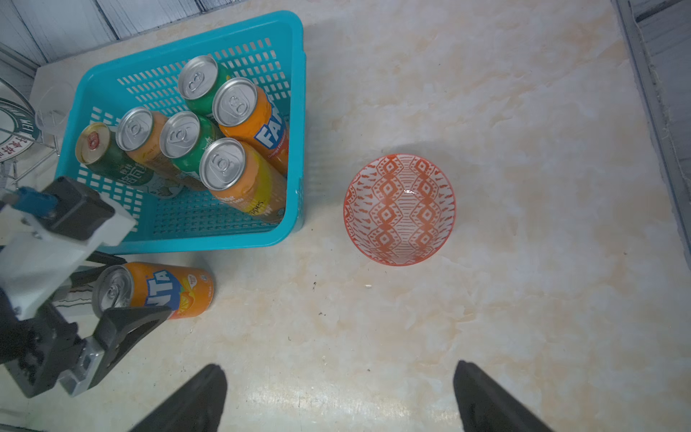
Question: Euclidean distance, fingertips → the turquoise basket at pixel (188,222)? A rough figure will do.
Answer: Around 15 inches to the turquoise basket.

Question: How far sideways must you move the gripper to be aligned with the orange can at pixel (133,284)? A rough figure will do.
Answer: Something like 8 inches to the left.

Question: Which way should I jog the tool to line it up with the small orange-patterned dish at pixel (399,206), left or right?
Answer: Right for the small orange-patterned dish at pixel (399,206).

